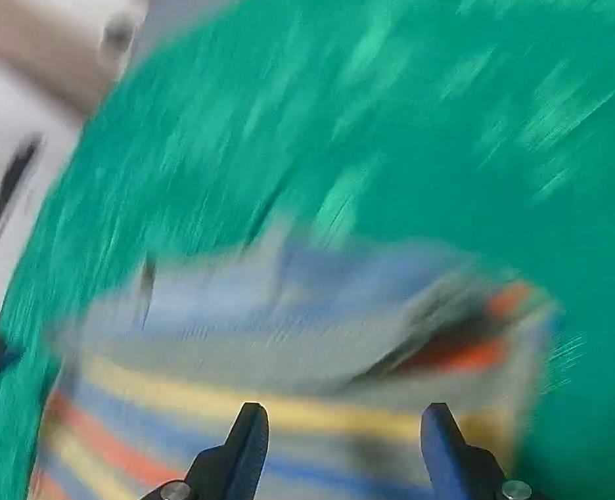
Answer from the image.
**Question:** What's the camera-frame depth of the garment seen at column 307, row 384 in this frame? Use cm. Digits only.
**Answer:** 16.1

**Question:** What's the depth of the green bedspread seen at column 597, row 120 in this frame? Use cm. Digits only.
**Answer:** 13.7

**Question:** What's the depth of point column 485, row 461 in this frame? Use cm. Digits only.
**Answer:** 7.8

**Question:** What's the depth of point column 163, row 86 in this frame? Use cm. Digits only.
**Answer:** 62.8

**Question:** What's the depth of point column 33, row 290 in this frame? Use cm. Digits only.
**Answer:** 59.2

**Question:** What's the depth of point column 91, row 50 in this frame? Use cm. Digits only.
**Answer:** 197.3

